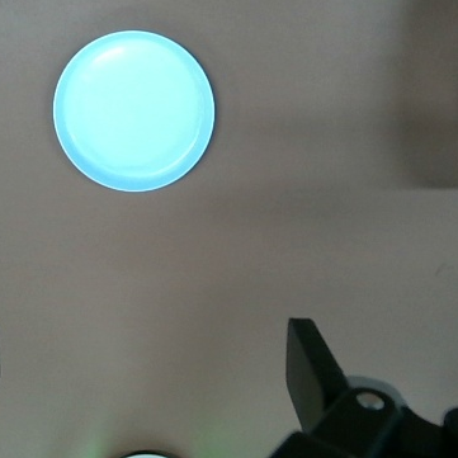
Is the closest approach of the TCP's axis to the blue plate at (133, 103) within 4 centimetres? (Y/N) N.
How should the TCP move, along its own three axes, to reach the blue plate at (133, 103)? 3.6 centimetres left, 9.2 centimetres up, 42.5 centimetres forward.
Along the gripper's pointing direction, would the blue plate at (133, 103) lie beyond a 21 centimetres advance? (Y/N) Y.
